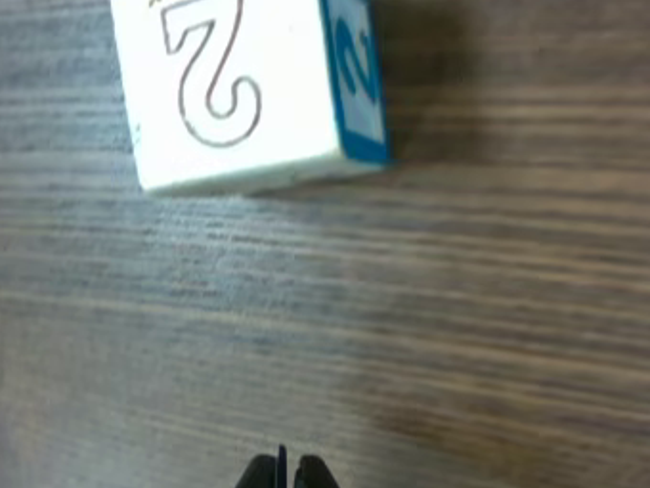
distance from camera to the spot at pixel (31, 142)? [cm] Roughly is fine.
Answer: 13 cm from the camera.
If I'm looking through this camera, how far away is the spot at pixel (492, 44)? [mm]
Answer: It's about 99 mm away.
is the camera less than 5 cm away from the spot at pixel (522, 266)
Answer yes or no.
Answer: No.
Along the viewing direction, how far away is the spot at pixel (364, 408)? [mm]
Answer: Estimated at 111 mm.
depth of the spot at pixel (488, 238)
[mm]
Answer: Maybe 102 mm.
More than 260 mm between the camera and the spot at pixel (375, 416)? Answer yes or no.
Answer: No.
